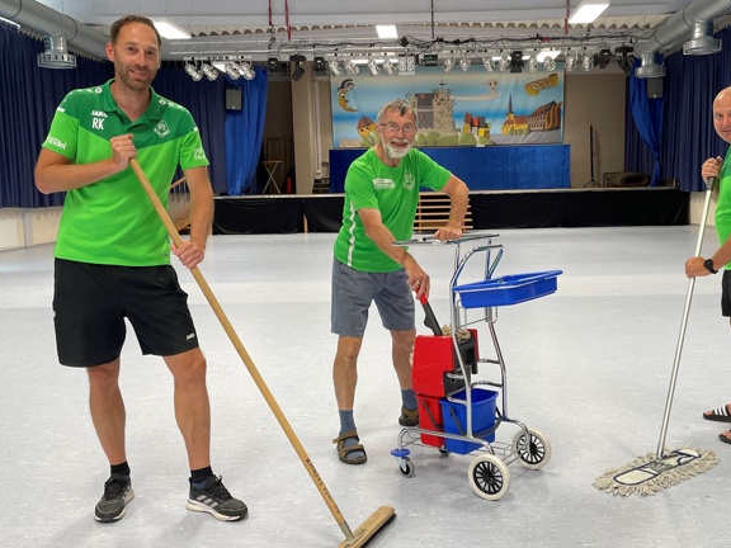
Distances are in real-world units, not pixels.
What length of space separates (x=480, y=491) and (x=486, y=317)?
1.94 feet

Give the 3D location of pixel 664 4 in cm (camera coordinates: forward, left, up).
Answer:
(1336, -514, 464)

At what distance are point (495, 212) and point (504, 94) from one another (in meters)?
3.21

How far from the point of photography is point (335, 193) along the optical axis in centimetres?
1743

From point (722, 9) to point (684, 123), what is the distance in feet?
17.4

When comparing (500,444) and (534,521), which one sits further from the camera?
(500,444)

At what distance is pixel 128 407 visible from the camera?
384 cm

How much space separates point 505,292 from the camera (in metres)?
2.46

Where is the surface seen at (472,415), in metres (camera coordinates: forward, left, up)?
(2.77, -0.38, -0.50)

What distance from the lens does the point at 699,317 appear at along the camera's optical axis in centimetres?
565

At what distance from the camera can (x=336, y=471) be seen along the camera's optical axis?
115 inches

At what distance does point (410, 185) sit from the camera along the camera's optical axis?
3110 mm

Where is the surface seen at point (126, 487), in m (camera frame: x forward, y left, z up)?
(2.70, 0.81, -0.72)

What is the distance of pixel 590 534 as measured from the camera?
2325 mm

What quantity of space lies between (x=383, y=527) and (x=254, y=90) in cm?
1649

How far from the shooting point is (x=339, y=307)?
312 cm

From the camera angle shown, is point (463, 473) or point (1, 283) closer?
point (463, 473)

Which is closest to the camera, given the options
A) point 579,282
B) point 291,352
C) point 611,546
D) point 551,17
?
point 611,546

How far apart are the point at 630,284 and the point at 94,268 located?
6.04 m

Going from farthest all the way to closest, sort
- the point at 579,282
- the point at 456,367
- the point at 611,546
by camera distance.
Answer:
the point at 579,282, the point at 456,367, the point at 611,546

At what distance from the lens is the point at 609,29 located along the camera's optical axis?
16.0 m

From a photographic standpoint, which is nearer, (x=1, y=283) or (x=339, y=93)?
(x=1, y=283)

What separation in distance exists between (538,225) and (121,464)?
1443 centimetres
